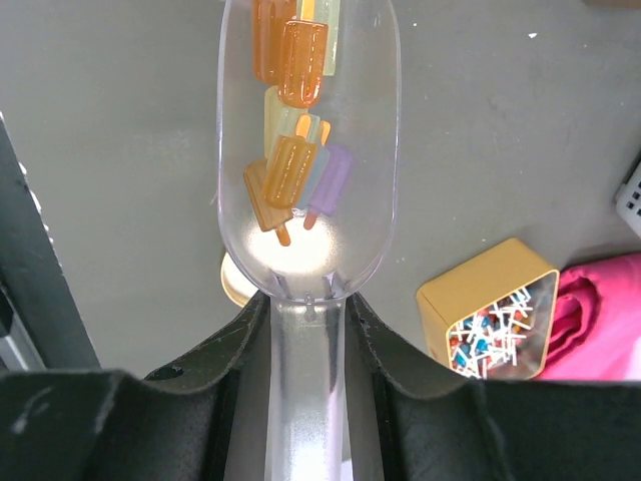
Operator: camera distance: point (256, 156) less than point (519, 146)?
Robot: Yep
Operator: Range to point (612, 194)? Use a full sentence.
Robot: Point (612, 194) is at a depth of 387 mm.
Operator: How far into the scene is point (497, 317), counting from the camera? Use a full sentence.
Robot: Point (497, 317) appears at a camera distance of 406 mm.
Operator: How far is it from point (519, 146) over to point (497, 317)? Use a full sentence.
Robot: The segment joining point (519, 146) and point (497, 317) has a length of 185 mm.
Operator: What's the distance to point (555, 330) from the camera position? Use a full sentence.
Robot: The picture puts point (555, 330) at a depth of 452 mm.
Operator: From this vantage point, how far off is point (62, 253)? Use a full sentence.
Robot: The distance between the camera and point (62, 253) comes out to 223 mm.
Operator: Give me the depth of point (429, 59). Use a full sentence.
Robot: Measured from the camera, point (429, 59) is 235 mm away.
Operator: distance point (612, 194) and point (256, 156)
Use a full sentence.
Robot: The straight-line distance between point (612, 194) and point (256, 156) is 403 mm.
